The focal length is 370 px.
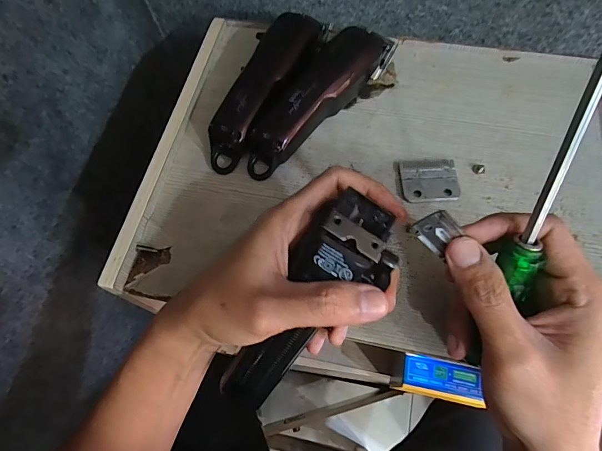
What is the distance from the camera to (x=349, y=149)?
0.334m

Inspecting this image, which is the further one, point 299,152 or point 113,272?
point 299,152

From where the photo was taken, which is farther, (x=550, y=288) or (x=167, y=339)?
(x=167, y=339)

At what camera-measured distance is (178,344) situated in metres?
0.237

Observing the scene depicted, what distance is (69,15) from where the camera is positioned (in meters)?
0.419

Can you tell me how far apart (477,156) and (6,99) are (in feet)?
1.457

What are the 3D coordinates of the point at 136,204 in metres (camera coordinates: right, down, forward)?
(-0.136, -0.017, 0.306)

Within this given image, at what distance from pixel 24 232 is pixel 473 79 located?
49.3 centimetres

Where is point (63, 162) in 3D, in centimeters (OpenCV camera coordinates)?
(-28.3, -7.5, 44.2)

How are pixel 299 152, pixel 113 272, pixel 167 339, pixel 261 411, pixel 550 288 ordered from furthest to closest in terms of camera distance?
1. pixel 261 411
2. pixel 299 152
3. pixel 113 272
4. pixel 167 339
5. pixel 550 288

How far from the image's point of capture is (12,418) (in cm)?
43.5

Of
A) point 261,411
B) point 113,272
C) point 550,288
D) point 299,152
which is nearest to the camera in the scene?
point 550,288

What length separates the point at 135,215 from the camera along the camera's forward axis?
0.997 feet

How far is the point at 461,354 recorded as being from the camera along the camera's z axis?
22.1 cm

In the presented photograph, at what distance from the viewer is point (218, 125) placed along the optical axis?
0.311 m

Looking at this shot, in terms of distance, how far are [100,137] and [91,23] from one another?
0.452 ft

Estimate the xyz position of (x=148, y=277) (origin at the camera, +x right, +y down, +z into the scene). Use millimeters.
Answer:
(-122, 41, 296)

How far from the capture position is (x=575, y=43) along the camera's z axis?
391mm

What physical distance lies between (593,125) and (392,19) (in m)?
0.227

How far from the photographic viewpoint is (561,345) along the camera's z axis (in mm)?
190

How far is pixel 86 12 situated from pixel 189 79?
20.4 centimetres

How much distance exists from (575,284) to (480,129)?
0.185m

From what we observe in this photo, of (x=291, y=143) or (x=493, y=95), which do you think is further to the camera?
(x=493, y=95)
